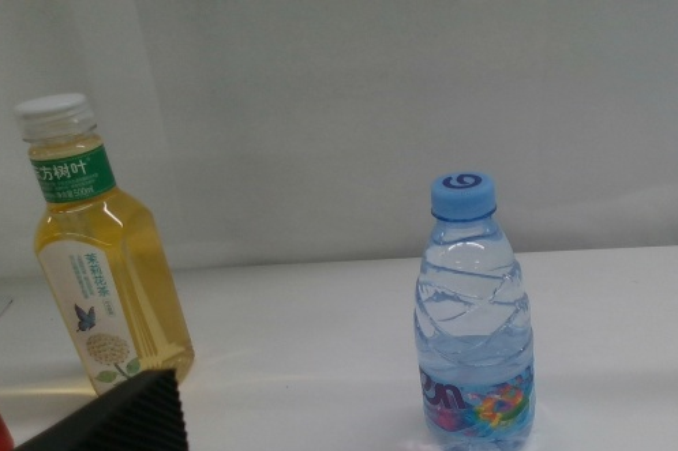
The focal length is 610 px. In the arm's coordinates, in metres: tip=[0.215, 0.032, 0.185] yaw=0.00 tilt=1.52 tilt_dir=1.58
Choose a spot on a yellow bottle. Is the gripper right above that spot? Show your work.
Yellow bottle: pixel (105, 278)
Going straight down, the gripper lands: below the image
Offset right in the image ≈ -0.205 m
Offset up in the image ≈ 0.245 m
Image right, in the arm's axes = (cos(yaw), sin(yaw)) = (cos(0.00), sin(0.00)) = (1.000, 0.000)
Image up, in the arm's axes = (-sin(yaw), cos(yaw)) = (0.000, 1.000)
Move = offset right * image right + offset up * image up = -0.205 * (1.000, 0.000) + 0.245 * (0.000, 1.000) = (-0.205, 0.245) m
New position = tip + move = (0.215, 0.032) + (-0.205, 0.245) = (0.010, 0.277) m
Length of the move = sqrt((-0.205)^2 + 0.245^2) = 0.319 m
Lined up (within 0.02 m)? 0.319 >= 0.02, so no
